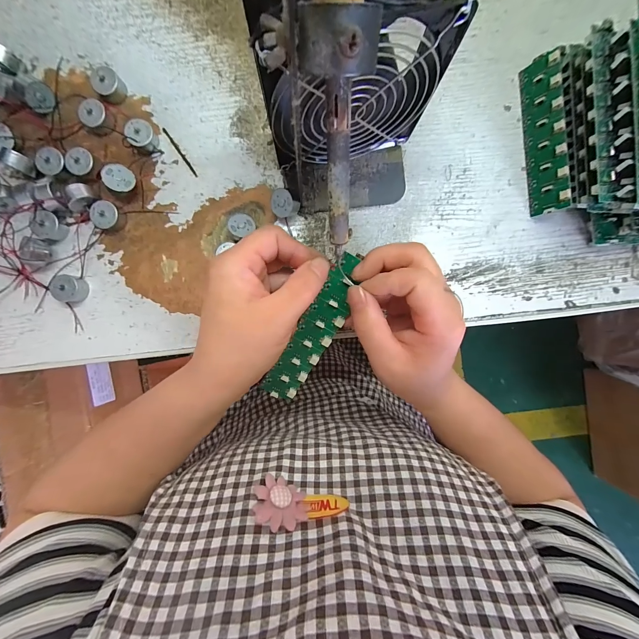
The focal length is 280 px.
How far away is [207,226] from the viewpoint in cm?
26.2

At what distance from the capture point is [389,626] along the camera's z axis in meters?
0.134

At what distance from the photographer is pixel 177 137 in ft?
0.857

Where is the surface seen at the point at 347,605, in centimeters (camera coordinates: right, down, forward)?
(1.4, 14.0, 13.9)

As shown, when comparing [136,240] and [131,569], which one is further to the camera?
[136,240]

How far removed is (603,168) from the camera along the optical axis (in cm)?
22.6

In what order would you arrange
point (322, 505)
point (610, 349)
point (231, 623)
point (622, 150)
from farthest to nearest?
point (610, 349)
point (622, 150)
point (322, 505)
point (231, 623)

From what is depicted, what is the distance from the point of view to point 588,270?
0.270 meters

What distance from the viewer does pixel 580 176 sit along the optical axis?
24.7cm

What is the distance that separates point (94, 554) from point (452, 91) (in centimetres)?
46.8

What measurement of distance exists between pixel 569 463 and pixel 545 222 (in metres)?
1.178

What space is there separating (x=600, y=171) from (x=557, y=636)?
30.8 centimetres

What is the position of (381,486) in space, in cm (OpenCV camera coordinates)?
(4.5, 12.1, 20.6)

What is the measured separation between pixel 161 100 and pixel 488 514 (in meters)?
0.428

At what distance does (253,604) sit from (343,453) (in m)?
0.104

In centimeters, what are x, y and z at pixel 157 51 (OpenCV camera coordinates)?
(-14.8, -24.5, 26.0)

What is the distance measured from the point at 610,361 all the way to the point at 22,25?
4.347 feet

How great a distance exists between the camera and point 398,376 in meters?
0.198

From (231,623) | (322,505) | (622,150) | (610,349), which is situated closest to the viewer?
(231,623)

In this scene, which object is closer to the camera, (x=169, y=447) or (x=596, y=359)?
(x=169, y=447)

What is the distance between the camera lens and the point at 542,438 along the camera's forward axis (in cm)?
100.9

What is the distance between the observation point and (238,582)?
0.158m

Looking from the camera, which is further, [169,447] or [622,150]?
[622,150]
